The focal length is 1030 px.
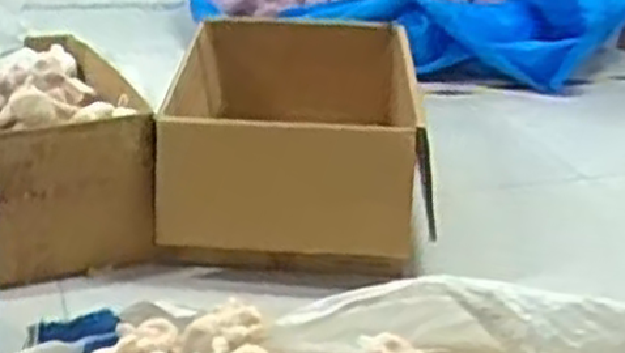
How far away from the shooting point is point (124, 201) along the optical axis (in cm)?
173.3

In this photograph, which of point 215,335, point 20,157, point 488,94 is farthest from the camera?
point 488,94

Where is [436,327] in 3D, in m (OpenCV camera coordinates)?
(0.174, 0.213, 1.466)

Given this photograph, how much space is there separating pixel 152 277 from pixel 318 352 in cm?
44.5

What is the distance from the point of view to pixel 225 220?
1772 millimetres

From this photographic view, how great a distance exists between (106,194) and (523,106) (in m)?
1.277

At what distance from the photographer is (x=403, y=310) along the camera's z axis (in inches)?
56.58

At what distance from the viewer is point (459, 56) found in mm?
2759

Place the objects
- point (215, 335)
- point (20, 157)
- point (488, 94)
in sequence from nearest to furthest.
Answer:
point (215, 335), point (20, 157), point (488, 94)

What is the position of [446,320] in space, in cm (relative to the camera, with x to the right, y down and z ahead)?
(18.7, 20.2, 145.3)

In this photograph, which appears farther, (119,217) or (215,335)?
(119,217)

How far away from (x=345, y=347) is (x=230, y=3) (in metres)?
1.523

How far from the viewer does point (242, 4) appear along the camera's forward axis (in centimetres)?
279.9

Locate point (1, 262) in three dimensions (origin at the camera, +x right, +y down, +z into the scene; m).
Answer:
(-0.524, 0.145, 1.718)

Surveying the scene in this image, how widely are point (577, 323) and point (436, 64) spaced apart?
58.90 inches

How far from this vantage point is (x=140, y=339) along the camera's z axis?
1.397 meters

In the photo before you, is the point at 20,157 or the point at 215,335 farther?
the point at 20,157

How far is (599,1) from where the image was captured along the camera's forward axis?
2809 mm

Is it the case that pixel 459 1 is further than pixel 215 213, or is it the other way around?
pixel 459 1

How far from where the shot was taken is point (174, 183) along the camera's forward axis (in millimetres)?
1740

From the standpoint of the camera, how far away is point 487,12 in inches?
110.40

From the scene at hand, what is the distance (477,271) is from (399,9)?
920 millimetres

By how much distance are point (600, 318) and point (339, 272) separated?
57.0 centimetres
